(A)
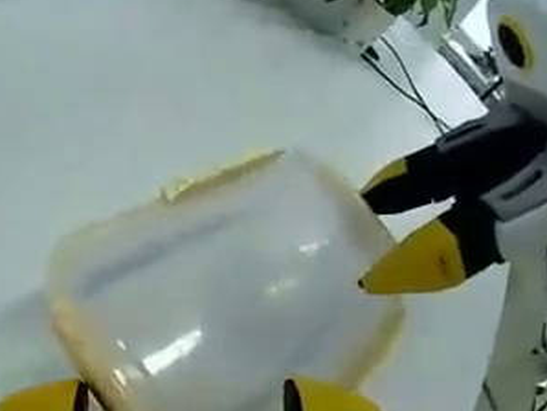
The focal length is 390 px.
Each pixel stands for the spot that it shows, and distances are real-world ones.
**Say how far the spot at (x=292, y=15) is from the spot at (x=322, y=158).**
14.6 in

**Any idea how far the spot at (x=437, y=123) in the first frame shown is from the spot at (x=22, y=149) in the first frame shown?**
29.6 in

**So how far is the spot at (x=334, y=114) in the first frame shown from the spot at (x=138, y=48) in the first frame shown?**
9.6 in

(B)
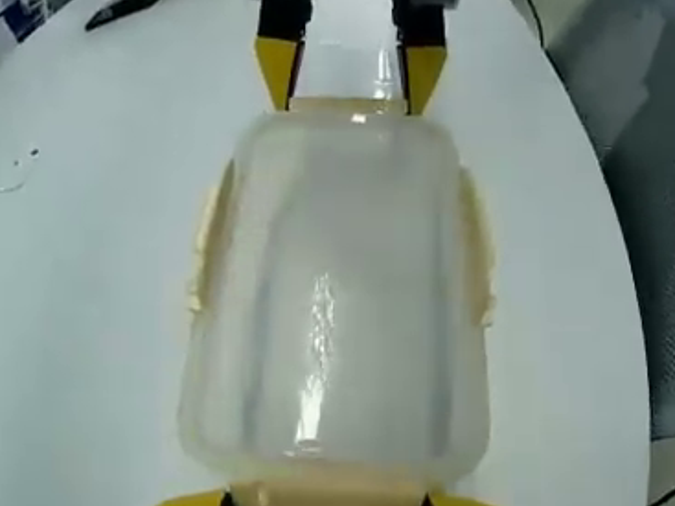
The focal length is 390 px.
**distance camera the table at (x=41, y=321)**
9.2 in

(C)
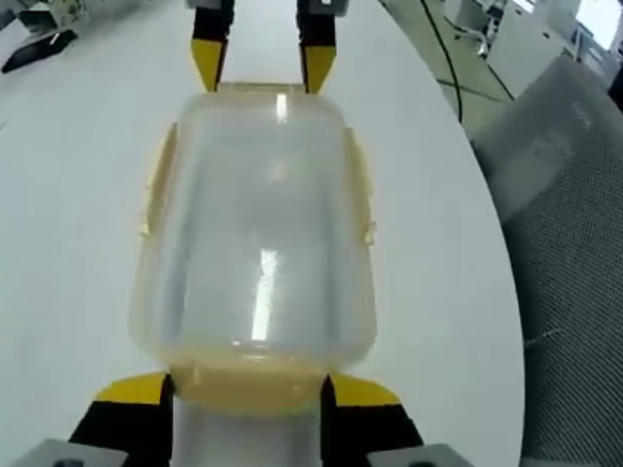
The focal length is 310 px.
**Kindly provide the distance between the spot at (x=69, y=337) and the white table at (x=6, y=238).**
5.1 in

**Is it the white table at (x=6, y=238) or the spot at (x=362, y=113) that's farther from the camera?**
the spot at (x=362, y=113)

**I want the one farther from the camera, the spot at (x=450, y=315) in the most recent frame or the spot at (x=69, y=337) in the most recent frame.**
the spot at (x=450, y=315) in the most recent frame

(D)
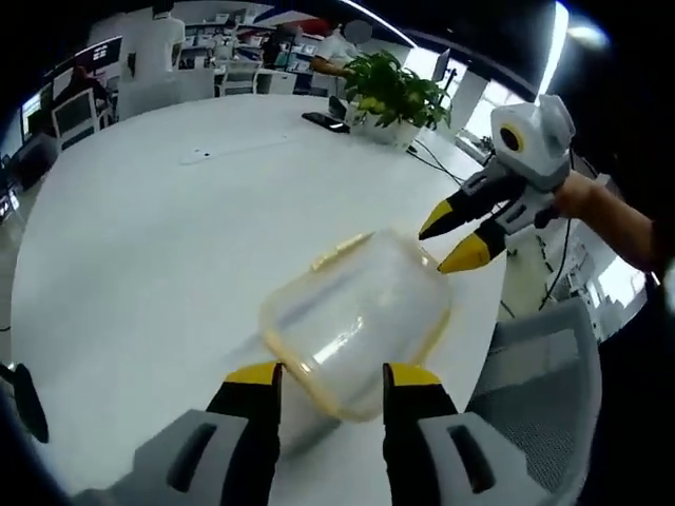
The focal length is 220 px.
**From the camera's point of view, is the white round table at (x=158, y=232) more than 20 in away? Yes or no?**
no

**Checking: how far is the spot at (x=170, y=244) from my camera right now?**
8.5 in

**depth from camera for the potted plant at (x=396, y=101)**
21.7 in

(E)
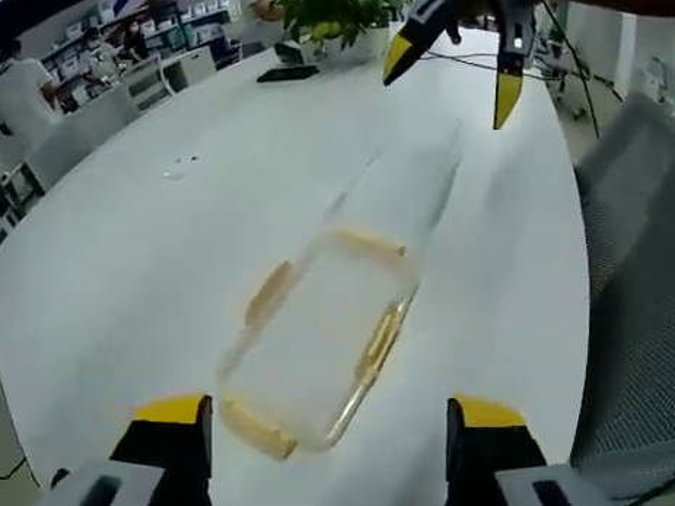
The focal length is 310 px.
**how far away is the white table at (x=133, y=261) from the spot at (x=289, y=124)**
13.6 in

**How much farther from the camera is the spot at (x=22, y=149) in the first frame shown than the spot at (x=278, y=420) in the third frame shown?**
1.3 in

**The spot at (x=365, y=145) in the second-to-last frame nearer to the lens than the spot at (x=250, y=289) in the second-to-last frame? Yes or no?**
no

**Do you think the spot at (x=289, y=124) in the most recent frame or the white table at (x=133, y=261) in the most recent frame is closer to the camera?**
the white table at (x=133, y=261) in the most recent frame

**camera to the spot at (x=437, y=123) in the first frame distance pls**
29.4 in

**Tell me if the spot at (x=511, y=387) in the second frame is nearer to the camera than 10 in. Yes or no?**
yes

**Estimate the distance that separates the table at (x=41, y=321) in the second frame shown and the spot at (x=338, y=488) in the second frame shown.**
10.4 in

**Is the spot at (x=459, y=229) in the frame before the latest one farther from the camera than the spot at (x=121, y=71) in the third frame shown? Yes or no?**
yes

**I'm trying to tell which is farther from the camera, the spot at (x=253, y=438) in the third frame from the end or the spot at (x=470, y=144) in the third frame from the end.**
the spot at (x=470, y=144) in the third frame from the end

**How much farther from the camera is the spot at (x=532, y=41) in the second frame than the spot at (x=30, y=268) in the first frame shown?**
9.3 in

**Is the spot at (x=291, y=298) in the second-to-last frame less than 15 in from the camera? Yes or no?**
yes

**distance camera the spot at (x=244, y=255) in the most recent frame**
12.0 in

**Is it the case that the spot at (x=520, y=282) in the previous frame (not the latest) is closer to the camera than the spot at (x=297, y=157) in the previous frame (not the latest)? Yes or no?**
no

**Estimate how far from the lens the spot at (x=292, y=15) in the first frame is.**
24.5 in

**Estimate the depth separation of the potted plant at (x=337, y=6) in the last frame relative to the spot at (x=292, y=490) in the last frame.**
18.0 in

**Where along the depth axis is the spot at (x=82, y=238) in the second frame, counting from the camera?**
10.6 in

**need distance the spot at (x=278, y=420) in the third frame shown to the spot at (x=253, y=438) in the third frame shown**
0.7 in

